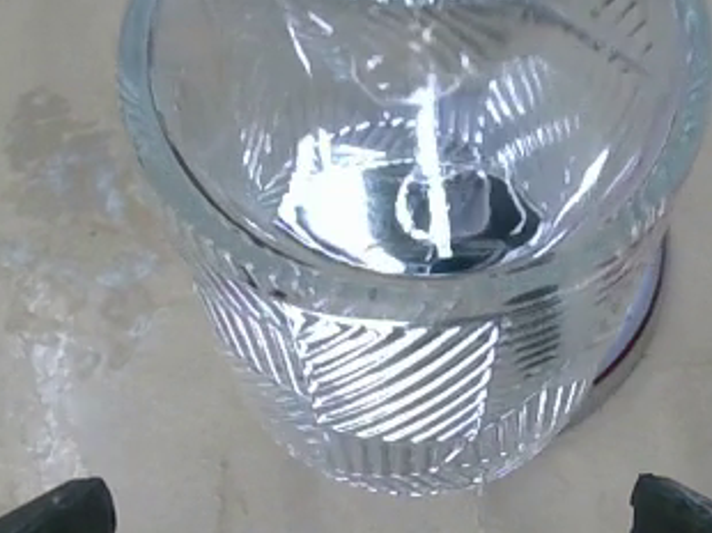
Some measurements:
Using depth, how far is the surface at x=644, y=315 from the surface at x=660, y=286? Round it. about 2 centimetres
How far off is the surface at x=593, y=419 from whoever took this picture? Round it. about 28 centimetres
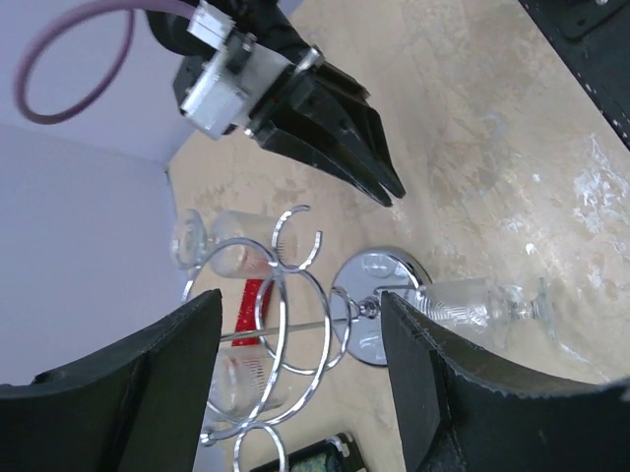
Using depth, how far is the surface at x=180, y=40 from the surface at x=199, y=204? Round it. about 54 centimetres
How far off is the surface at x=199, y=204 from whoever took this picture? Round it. about 78 centimetres
